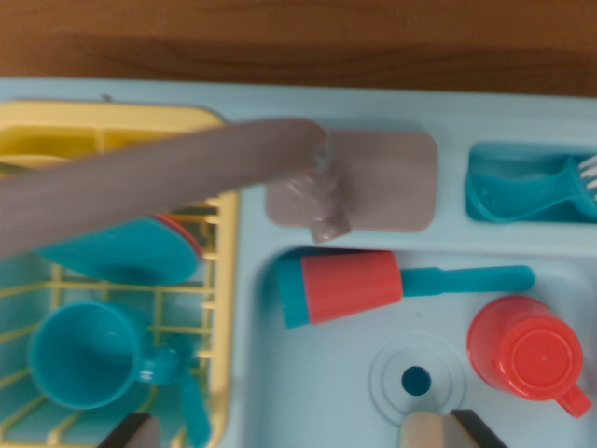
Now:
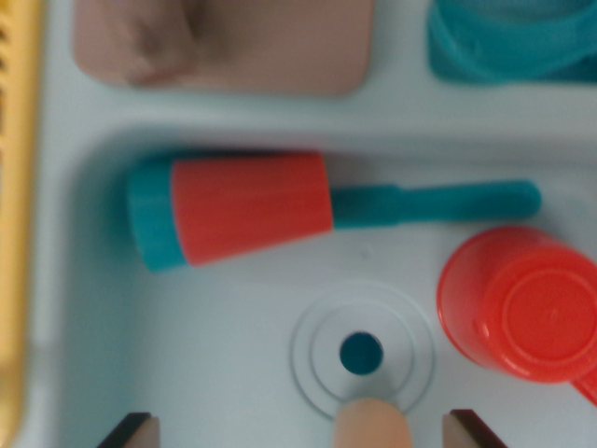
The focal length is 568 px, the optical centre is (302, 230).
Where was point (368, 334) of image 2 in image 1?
[421, 368]
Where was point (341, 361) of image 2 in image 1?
[403, 386]
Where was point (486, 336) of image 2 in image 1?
[502, 371]
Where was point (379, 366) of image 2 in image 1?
[428, 389]
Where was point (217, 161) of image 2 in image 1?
[329, 259]
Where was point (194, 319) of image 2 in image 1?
[304, 357]
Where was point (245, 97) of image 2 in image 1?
[359, 231]
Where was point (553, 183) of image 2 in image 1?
[543, 268]
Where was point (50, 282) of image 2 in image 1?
[241, 339]
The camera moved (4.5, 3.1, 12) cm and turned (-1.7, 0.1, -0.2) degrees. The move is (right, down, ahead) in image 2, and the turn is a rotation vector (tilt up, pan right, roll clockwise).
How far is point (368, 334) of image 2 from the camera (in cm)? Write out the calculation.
In image 1: (421, 368)
Lens distortion: small
Without the rotation = (421, 368) rotated by (1.7, -0.1, 0.2) degrees = (419, 351)
Disparity in x = 419 - 368 = 51 px
Pixels from centre = 419 - 302 = 117 px
Depth = (focal length * move right - pixels from centre * move ahead) / disparity = (568 * 4.5 - 117 * 12) / 51 = (2556 - 1404) / 51 = 1152 / 51 = 22.6 cm
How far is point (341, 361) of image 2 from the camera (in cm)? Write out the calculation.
In image 1: (403, 386)
Lens distortion: small
Without the rotation = (403, 386) rotated by (1.7, -0.1, 0.2) degrees = (401, 368)
Disparity in x = 401 - 341 = 60 px
Pixels from centre = 401 - 302 = 99 px
Depth = (focal length * move right - pixels from centre * move ahead) / disparity = (568 * 4.5 - 99 * 12) / 60 = (2556 - 1188) / 60 = 1368 / 60 = 22.8 cm
